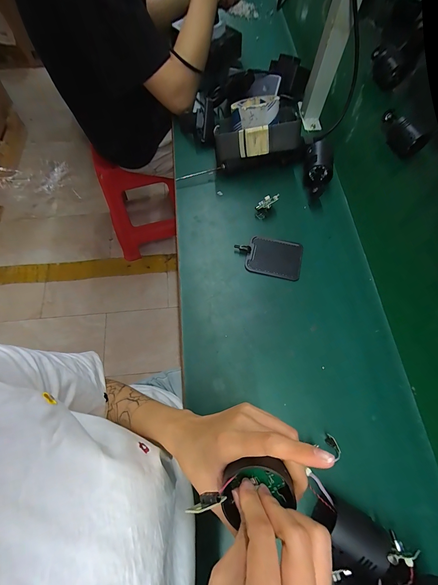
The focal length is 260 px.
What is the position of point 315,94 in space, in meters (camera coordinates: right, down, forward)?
(0.217, -0.436, 0.616)

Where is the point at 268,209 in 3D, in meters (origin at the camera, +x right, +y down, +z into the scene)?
(0.099, -0.162, 0.531)

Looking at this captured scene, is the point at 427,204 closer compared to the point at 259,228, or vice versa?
the point at 259,228

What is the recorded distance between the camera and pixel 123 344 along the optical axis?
115.0 centimetres

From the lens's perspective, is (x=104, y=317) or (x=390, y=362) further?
(x=104, y=317)

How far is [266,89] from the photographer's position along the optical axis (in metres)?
0.602

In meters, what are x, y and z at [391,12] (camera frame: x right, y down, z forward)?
(0.587, -0.941, 0.962)

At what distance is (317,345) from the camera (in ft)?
1.367

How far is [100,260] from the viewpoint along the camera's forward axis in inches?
52.86

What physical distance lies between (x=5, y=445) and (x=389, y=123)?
897 mm

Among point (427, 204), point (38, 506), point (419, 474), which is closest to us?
point (38, 506)

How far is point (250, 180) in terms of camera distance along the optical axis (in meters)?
0.571

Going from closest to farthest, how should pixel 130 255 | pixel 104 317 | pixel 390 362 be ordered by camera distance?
1. pixel 390 362
2. pixel 104 317
3. pixel 130 255

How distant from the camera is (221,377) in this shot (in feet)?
1.272

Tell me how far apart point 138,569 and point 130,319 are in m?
1.121

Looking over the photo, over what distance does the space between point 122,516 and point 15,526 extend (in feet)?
0.225

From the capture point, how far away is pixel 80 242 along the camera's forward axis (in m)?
1.436

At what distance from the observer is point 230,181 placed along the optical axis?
0.572 m

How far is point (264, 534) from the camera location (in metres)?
0.144

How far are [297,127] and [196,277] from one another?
1.101 ft

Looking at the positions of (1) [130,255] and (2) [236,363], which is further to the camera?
(1) [130,255]

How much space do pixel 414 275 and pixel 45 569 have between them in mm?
1153

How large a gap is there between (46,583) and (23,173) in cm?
181.1
